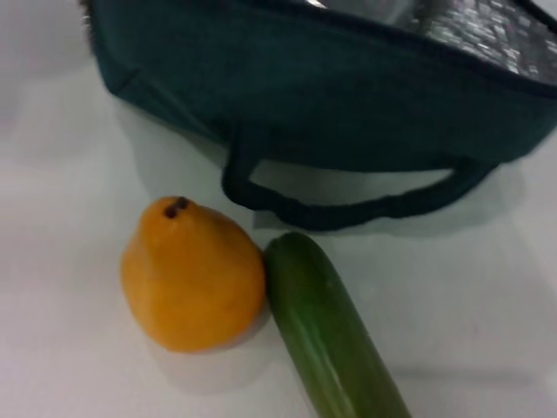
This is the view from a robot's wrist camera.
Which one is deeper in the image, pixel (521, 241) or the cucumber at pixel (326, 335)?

Pixel (521, 241) is the more distant one.

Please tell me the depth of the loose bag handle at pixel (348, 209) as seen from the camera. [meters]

I'd estimate 0.321 m.

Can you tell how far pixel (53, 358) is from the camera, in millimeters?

The depth is 274 mm.

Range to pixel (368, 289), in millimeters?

The depth is 312 mm.

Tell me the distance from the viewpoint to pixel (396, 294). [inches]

About 12.3 in.

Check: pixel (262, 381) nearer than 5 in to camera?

no

